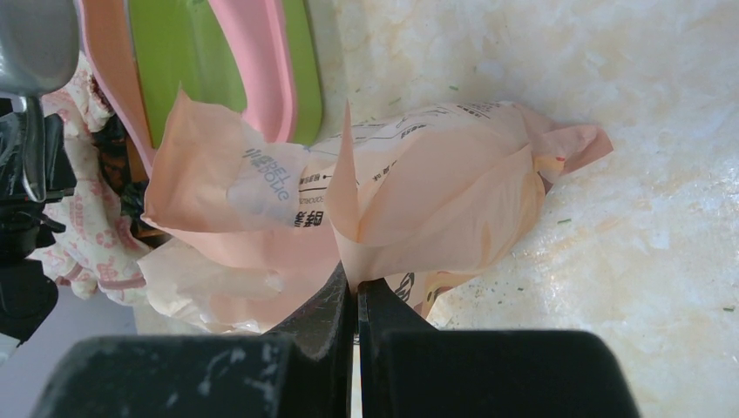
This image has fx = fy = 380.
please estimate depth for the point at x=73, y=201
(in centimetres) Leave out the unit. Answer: 56.7
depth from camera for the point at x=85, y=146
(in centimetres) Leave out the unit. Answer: 59.3
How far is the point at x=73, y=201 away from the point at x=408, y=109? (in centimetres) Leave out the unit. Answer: 53.1
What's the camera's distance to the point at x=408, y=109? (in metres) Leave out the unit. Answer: 0.383
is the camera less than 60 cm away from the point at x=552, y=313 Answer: Yep
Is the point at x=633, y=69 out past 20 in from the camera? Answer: Nope
